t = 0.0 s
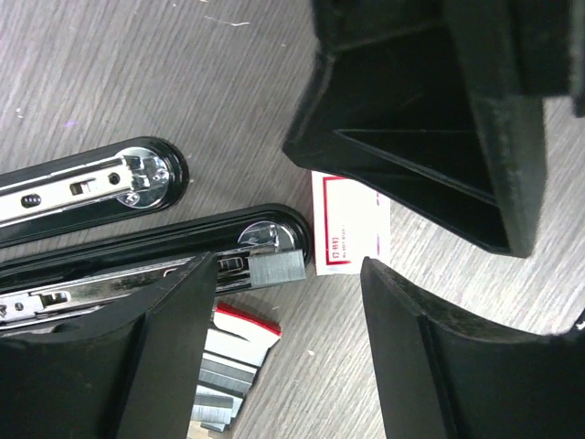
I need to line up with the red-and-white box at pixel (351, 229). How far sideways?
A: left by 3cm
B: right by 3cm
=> B
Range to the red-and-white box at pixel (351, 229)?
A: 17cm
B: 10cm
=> A
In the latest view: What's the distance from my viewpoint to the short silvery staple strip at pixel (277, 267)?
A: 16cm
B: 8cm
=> A
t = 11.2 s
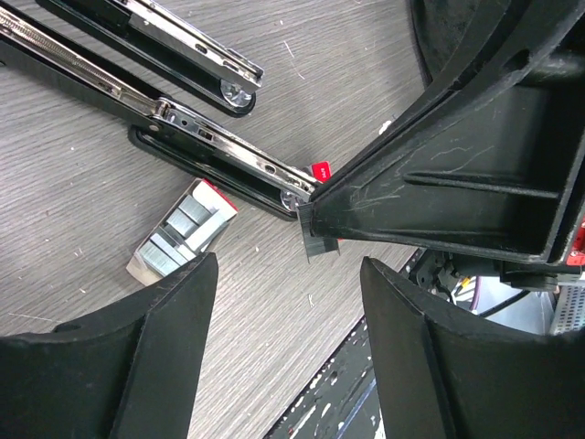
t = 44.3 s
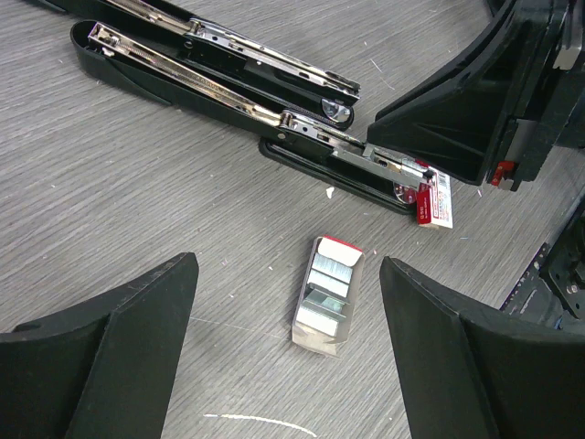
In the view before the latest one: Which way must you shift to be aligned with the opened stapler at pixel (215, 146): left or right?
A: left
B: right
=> A
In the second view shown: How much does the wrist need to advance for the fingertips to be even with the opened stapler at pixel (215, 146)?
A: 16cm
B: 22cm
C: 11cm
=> C
